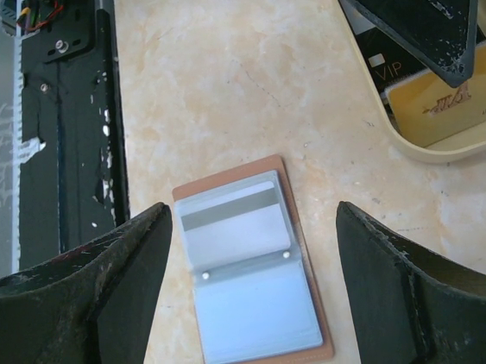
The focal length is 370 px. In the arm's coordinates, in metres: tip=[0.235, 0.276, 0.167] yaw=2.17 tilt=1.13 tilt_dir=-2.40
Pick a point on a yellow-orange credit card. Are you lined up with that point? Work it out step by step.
Yellow-orange credit card: at (437, 109)
Where the gripper would land if it went straight down: (314, 230)
Gap right in the picture ≈ 0.093 m
Gap up in the picture ≈ 0.081 m
Picture right, in the arm's axes = (cos(yaw), sin(yaw)) = (cos(2.17), sin(2.17)) = (-0.564, 0.826)
Picture up, in the arm's axes = (-sin(yaw), cos(yaw)) = (-0.826, -0.564)
Move = gap right * picture right + gap up * picture up = 0.093 * (-0.564, 0.826) + 0.081 * (-0.826, -0.564) = (-0.119, 0.031) m
New position = tip + move = (0.235, 0.276) + (-0.119, 0.031) = (0.116, 0.307) m
Distance to move = sqrt((-0.119)^2 + 0.031^2) = 0.123 m
Lined up (within 0.02 m)? 0.123 >= 0.02, so no
